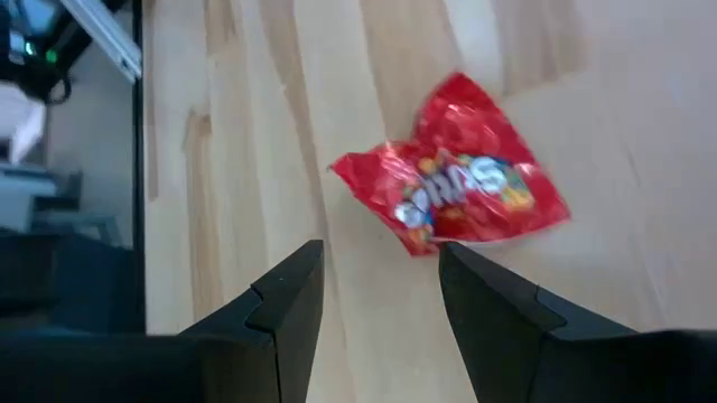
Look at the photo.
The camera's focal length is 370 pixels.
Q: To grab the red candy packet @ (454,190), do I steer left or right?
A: right
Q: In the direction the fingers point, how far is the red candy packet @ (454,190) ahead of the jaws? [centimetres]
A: 3.3
